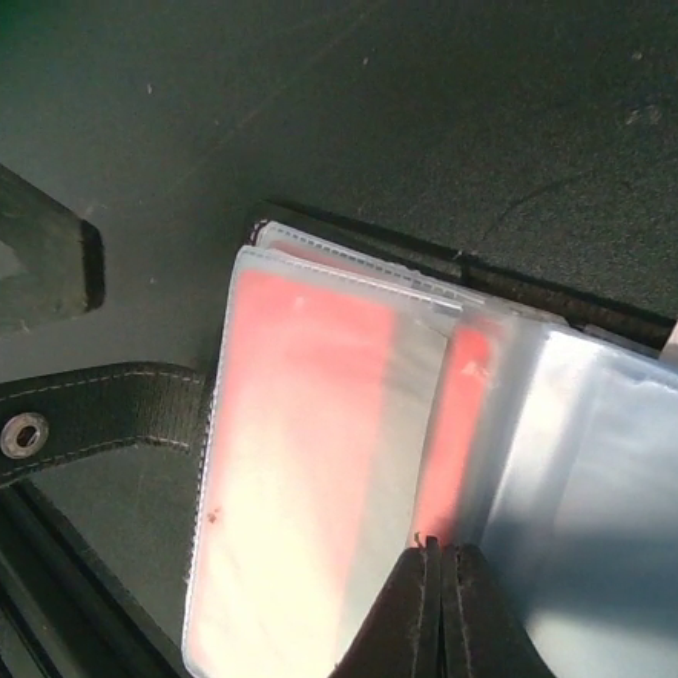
In the camera view, does sliding the red card at pixel <316, 460> away from the black snap strap at pixel <78, 422> mean moving it left or right? Answer: Right.
Viewing this photo upside down, on which side of the black snap strap at pixel <78, 422> does the red card at pixel <316, 460> appear: left or right? Answer: Left.
